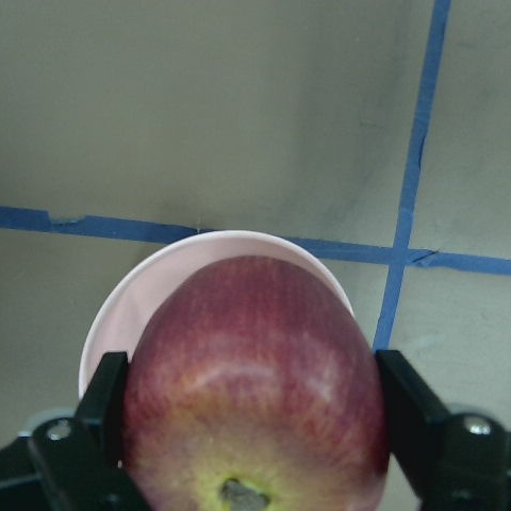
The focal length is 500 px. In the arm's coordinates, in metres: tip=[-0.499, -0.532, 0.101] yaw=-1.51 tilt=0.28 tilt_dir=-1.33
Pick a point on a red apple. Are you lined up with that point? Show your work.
Red apple: at (253, 399)
Going straight down, the gripper lands at: (250, 374)
Offset right in the picture ≈ -0.013 m
Offset up in the picture ≈ 0.012 m, ignoring height (the point only appears below the landing spot because of the viewpoint)
Picture right, in the arm's axes = (cos(yaw), sin(yaw)) = (cos(-1.51), sin(-1.51)) = (0.061, -0.998)
Picture up, in the arm's axes = (-sin(yaw), cos(yaw)) = (0.998, 0.061)
Move = offset right × picture right + offset up × picture up = -0.013 × (0.061, -0.998) + 0.012 × (0.998, 0.061) = (0.011, 0.014) m
New position = tip + move = (-0.499, -0.532) + (0.011, 0.014) = (-0.488, -0.518) m
Length of the move = √(0.011² + 0.014²) = 0.018 m
Lined up (within 0.02 m)? 0.018 < 0.02, so yes
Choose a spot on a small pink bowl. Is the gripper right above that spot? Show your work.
Small pink bowl: at (121, 319)
Going straight down, the gripper lands at: (250, 374)
Offset right in the picture ≈ -0.038 m
Offset up in the picture ≈ 0.009 m
Picture right, in the arm's axes = (cos(yaw), sin(yaw)) = (cos(-1.51), sin(-1.51)) = (0.061, -0.998)
Picture up, in the arm's axes = (-sin(yaw), cos(yaw)) = (0.998, 0.061)
Move = offset right × picture right + offset up × picture up = -0.038 × (0.061, -0.998) + 0.009 × (0.998, 0.061) = (0.007, 0.038) m
New position = tip + move = (-0.499, -0.532) + (0.007, 0.038) = (-0.492, -0.494) m
Length of the move = √(0.007² + 0.038²) = 0.039 m
Lined up (within 0.02 m)? 0.039 ≥ 0.02, so no
